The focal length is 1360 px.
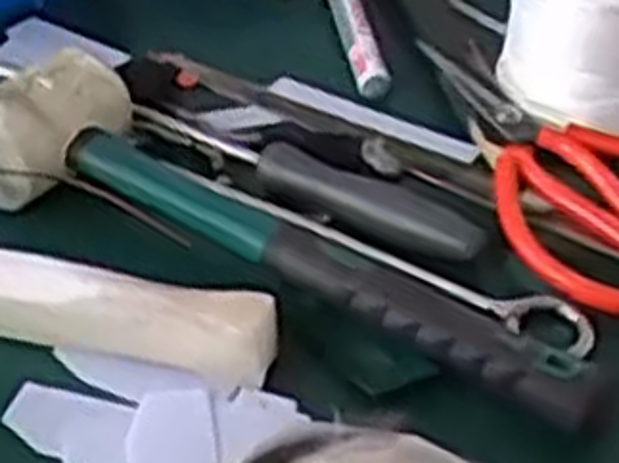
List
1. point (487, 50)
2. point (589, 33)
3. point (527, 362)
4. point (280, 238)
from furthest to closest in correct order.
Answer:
point (487, 50), point (589, 33), point (280, 238), point (527, 362)

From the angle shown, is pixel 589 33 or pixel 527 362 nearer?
pixel 527 362

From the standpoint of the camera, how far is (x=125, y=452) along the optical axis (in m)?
0.460

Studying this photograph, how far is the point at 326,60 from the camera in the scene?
652 millimetres

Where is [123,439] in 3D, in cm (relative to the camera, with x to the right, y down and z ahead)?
(-6.3, 7.1, 46.7)

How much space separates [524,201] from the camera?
1.845 ft

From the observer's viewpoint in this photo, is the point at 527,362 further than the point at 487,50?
No

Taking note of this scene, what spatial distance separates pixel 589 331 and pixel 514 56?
0.487 feet

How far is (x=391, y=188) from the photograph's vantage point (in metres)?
0.555

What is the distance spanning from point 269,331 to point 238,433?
37 millimetres

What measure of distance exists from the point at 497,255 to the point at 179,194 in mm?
128

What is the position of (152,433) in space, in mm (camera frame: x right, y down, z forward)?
(-54, 69, 468)

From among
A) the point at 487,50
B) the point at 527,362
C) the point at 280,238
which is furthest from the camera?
the point at 487,50

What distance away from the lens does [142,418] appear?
47.5cm

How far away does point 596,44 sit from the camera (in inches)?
22.79

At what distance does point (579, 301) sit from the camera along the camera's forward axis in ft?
1.690

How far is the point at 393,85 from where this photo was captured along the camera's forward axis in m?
0.637

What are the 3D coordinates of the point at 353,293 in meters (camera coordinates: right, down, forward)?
(0.016, 0.023, 0.497)

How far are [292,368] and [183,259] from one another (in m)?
0.071

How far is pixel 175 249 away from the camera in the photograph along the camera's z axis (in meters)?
0.539

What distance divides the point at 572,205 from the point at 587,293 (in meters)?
0.051

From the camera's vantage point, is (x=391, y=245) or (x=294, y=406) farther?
(x=391, y=245)

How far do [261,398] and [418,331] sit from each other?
0.061 meters
